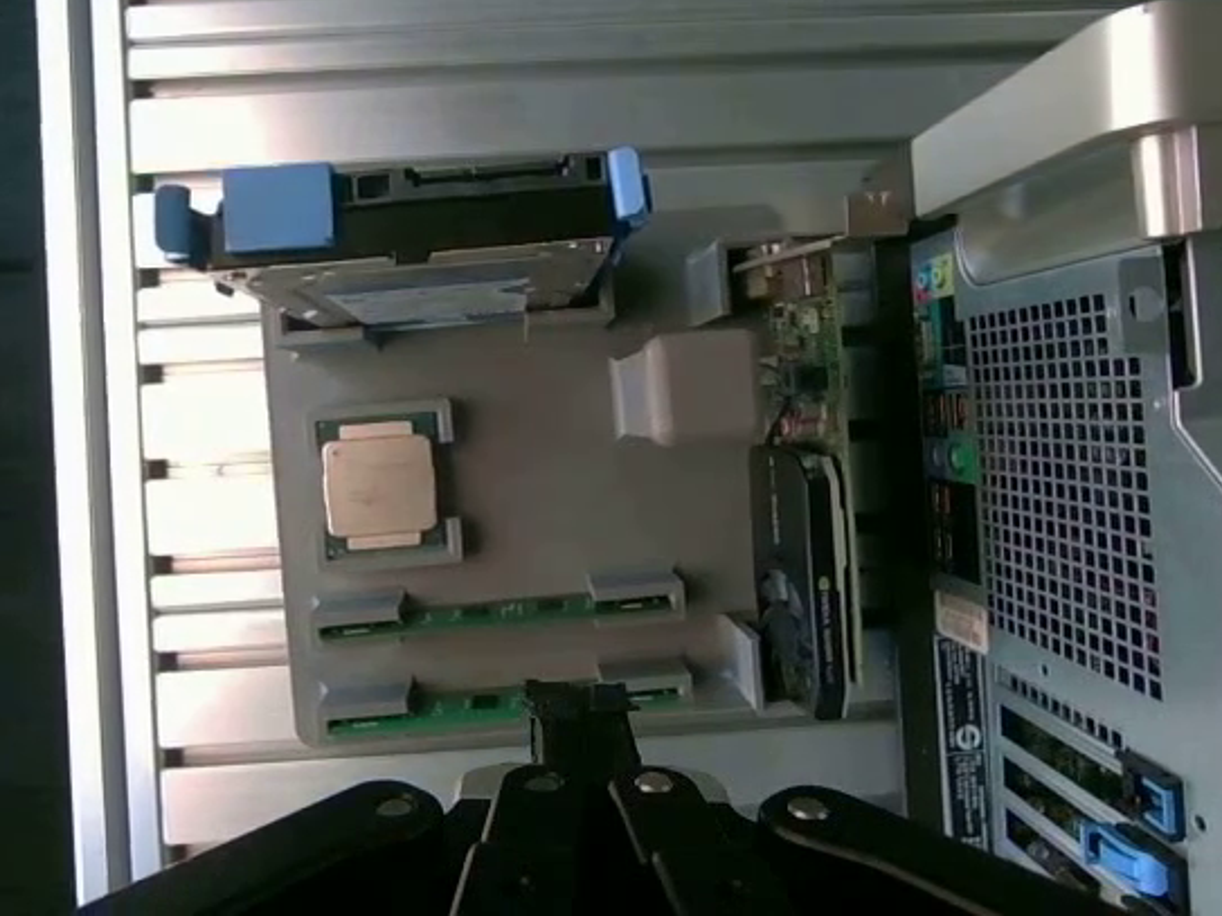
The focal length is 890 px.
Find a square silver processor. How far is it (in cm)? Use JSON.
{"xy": [379, 464], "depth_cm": 34.8}
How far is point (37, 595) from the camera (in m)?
1.206
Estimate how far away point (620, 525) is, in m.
0.363
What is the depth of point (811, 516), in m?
0.292
